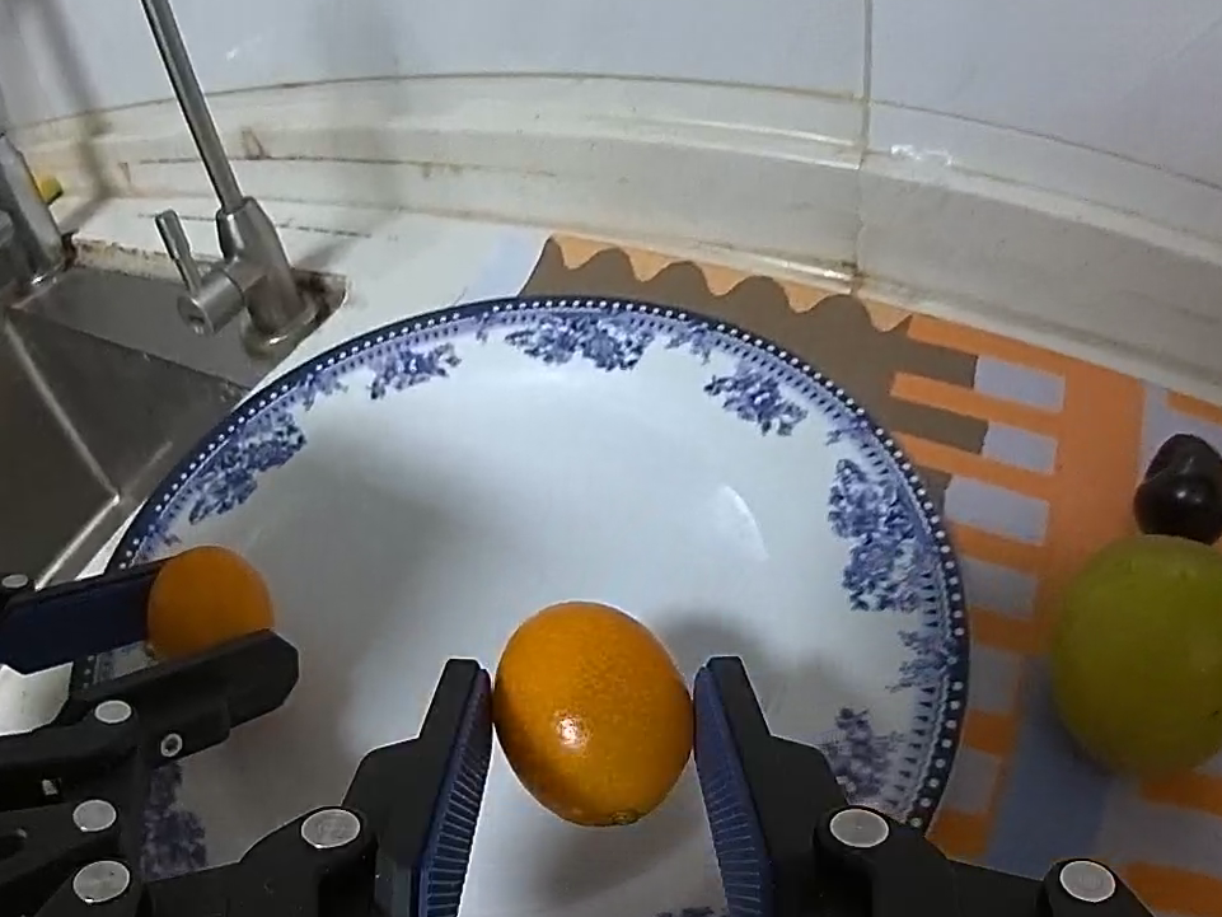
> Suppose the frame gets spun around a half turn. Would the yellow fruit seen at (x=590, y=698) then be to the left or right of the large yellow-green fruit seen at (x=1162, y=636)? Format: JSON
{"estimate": "right"}
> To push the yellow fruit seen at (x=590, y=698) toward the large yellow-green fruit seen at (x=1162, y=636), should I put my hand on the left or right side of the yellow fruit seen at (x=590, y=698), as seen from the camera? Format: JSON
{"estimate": "left"}
